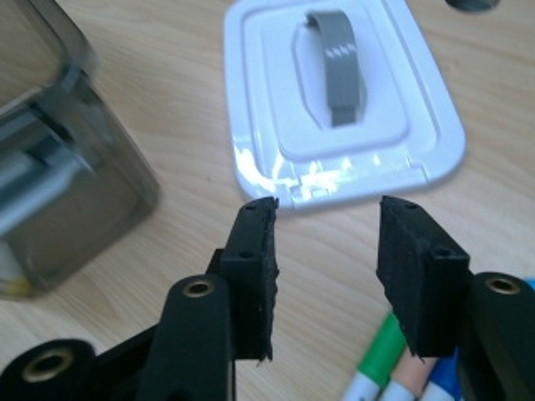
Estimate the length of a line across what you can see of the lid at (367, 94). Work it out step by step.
Physical span ≈ 16.8 cm
Edges: (230, 108), (444, 87)
Span in the image = √((444 - 230)² + (108 - 87)²) = 215 px
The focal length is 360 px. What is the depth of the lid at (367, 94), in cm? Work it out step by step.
Distance from the camera = focal length × physical span / span in the image = 360 × 16.8 / 215 = 28.1 cm
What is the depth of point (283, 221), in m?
0.25
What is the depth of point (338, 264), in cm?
23.6
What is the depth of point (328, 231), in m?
0.25
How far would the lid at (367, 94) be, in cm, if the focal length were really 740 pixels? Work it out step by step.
Distance from the camera = focal length × physical span / span in the image = 740 × 16.8 / 215 = 57.8 cm
